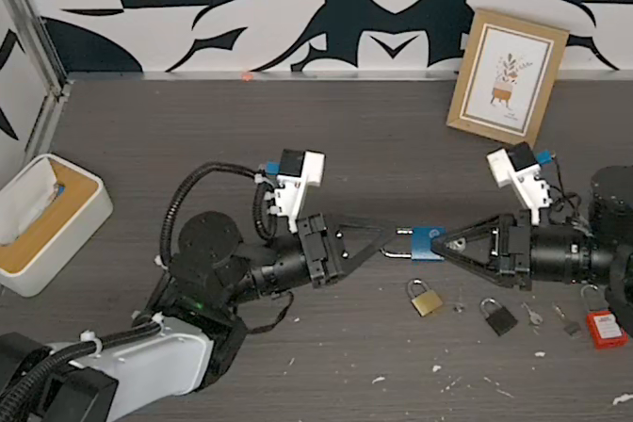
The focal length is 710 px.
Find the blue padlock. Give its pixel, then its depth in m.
(427, 243), 0.748 m
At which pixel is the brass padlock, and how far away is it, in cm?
(428, 302), 97.5 cm
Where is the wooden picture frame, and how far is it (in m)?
(508, 73), 1.117 m
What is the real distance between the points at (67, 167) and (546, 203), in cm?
69.0
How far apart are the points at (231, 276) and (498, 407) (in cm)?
41.2
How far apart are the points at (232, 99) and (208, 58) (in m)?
0.086
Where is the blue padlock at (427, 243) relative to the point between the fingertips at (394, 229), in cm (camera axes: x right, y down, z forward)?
3.4, 1.3, -1.4
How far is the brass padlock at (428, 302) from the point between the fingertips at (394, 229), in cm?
25.3
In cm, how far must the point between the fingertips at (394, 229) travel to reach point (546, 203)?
16.1
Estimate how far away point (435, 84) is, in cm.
126.7
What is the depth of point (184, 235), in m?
0.661
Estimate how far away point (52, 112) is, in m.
1.251
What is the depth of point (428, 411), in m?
0.880
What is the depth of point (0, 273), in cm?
94.1
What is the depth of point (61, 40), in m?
1.232
